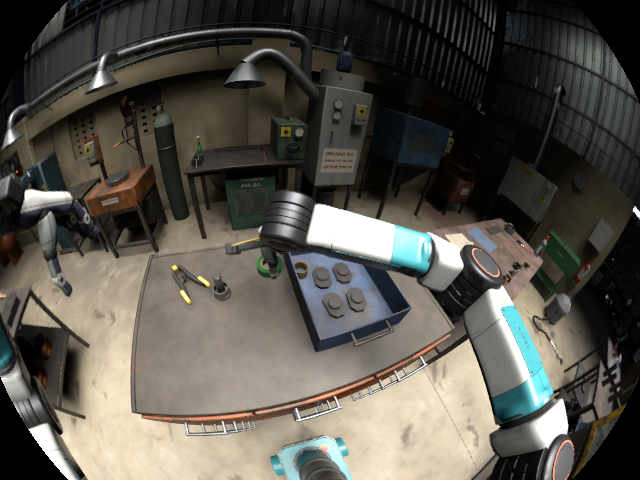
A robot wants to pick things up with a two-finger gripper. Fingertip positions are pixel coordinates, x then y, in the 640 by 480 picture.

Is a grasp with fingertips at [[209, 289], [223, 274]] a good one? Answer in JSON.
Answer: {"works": true}

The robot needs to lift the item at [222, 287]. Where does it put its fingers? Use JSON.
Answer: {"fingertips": [[208, 282], [229, 285]]}

